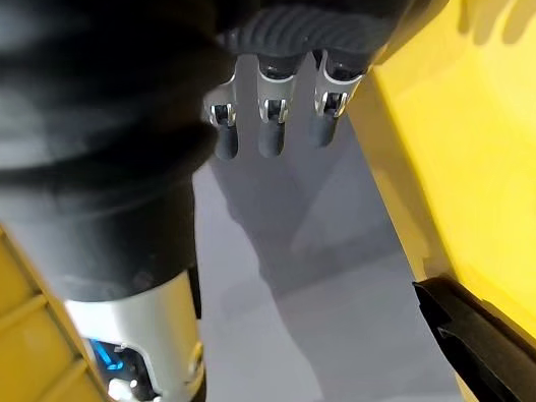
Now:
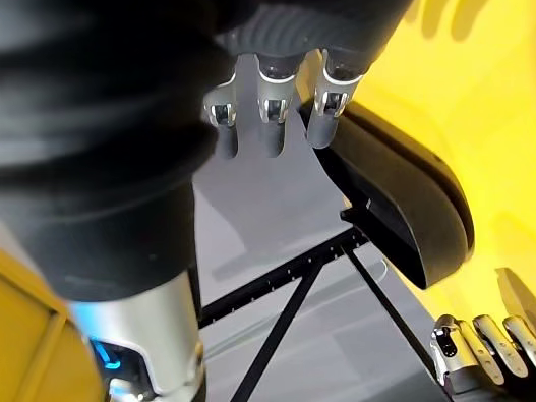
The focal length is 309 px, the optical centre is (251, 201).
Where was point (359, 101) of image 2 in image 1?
[487, 273]
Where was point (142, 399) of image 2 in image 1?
on the gripper
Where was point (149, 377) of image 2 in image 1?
on the gripper
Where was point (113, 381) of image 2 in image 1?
on the gripper
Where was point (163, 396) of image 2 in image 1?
on the gripper
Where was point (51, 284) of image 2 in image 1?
on the gripper
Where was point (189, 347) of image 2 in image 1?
on the gripper
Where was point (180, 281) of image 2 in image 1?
on the gripper
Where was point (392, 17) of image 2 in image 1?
on the gripper
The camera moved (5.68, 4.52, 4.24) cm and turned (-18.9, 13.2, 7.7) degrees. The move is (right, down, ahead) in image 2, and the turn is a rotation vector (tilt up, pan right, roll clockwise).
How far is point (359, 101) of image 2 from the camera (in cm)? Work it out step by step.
In image 1: (487, 273)
Lens distortion: small
Without the rotation = (487, 273) rotated by (18.9, -13.2, -7.7) degrees = (389, 143)
Disparity in y = 143 - 101 = 42 px
Pixels from centre = 143 - 201 = -58 px
Depth = (focal length · move down - pixels from centre · move ahead) / disparity = (309 · 4.52 - (-58) · 4.24) / 42 = (1396.68 - (-245.92)) / 42 = 1642.6 / 42 = 39.1 cm
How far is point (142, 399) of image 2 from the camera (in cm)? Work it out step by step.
In image 1: it moves with the camera, so can't triangulate
Depth by eye ≈ 7.0 cm
